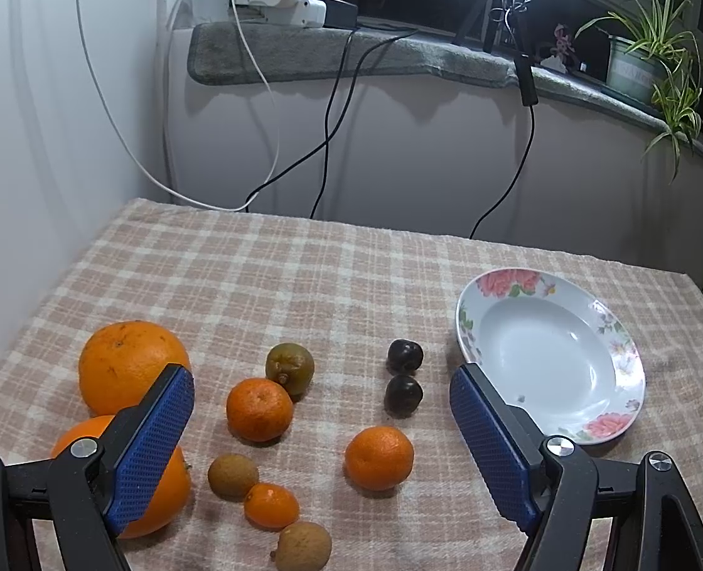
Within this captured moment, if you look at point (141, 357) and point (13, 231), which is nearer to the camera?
point (141, 357)

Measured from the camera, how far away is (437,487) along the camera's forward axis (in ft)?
0.670

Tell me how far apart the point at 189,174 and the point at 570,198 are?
0.603 meters

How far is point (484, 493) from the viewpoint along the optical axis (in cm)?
20.2

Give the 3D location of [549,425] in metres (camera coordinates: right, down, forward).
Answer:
(0.139, 0.098, 0.232)

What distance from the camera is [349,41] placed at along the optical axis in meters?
0.406

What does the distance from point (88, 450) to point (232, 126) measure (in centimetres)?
50.0

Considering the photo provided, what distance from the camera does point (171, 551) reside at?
0.491ft

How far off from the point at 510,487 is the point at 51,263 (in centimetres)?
37.4

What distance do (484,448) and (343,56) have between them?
1.506 ft

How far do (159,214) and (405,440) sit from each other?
1.109 feet

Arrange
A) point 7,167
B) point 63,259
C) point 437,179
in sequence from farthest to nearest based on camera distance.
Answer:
point 437,179, point 63,259, point 7,167

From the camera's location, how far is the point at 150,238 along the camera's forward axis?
348 mm

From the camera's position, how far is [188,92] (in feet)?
1.460

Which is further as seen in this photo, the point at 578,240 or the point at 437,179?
the point at 578,240

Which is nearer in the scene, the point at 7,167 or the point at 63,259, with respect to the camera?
the point at 7,167

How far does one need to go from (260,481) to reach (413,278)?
230mm

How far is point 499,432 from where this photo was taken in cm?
8.4

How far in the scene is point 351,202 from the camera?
0.563 m

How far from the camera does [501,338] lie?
300 millimetres

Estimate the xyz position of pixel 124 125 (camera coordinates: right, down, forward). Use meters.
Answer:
(-0.266, -0.188, 0.370)

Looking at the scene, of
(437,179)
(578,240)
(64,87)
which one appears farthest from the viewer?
(578,240)

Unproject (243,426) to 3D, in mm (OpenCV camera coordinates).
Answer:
(-59, 80, 202)
